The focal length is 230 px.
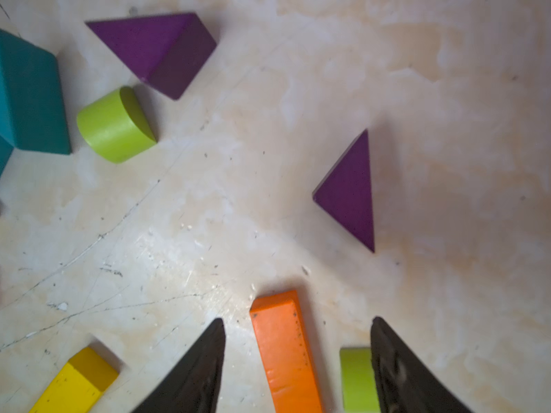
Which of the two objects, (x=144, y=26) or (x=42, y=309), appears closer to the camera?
(x=144, y=26)

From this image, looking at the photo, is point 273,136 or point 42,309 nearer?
point 273,136

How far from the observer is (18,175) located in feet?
0.55

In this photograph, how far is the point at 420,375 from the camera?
65 millimetres

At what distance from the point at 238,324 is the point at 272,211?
74mm

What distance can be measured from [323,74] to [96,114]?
131 millimetres

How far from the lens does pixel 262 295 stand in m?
0.15

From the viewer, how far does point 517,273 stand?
0.13 meters

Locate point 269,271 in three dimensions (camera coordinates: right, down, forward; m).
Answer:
(-0.003, 0.039, 0.150)

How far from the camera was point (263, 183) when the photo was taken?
0.477 feet

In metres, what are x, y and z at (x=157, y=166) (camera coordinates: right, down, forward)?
(-0.074, -0.024, 0.154)

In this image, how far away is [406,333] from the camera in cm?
14.2

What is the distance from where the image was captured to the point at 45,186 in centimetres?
16.5

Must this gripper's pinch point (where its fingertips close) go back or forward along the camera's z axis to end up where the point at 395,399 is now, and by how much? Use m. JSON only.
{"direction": "back", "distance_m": 0.021}

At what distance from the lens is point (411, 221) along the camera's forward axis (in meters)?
0.14

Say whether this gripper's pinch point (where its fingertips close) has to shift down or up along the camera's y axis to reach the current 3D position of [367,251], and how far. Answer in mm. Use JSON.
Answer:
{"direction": "up", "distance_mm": 24}

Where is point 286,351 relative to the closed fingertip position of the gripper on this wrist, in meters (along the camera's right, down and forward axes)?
(-0.001, 0.031, 0.043)

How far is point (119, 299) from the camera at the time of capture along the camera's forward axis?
16.6 centimetres

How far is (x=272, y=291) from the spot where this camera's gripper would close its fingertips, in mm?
57

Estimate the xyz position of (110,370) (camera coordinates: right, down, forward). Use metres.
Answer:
(-0.112, 0.105, 0.169)

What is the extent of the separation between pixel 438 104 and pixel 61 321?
27.9 cm

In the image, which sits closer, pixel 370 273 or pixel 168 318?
pixel 370 273

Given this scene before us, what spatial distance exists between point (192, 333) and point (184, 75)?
0.15 m

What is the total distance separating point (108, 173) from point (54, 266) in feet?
0.24

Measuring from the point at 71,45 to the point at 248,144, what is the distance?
12.4 centimetres
